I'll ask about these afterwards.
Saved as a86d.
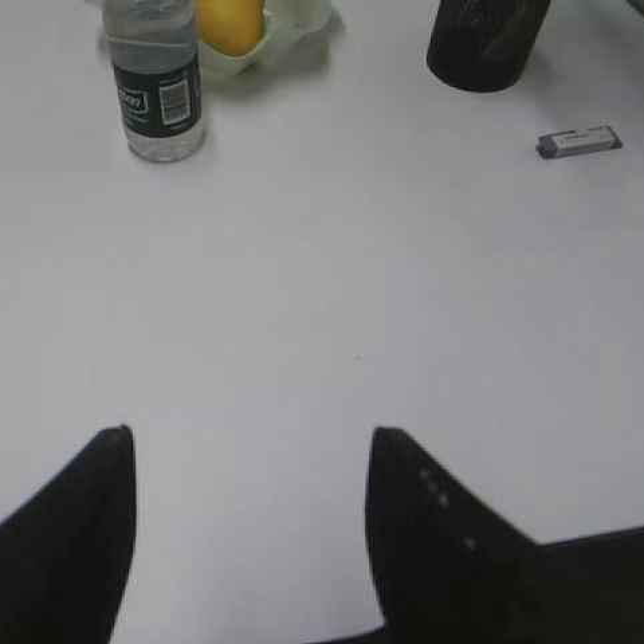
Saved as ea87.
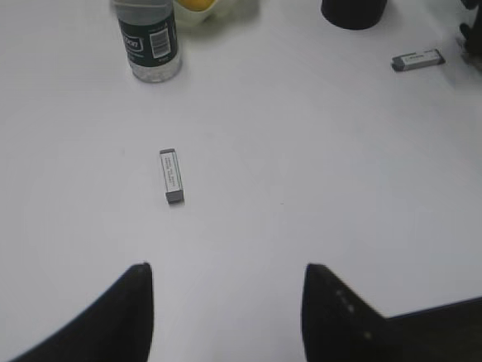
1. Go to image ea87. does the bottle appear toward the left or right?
Left.
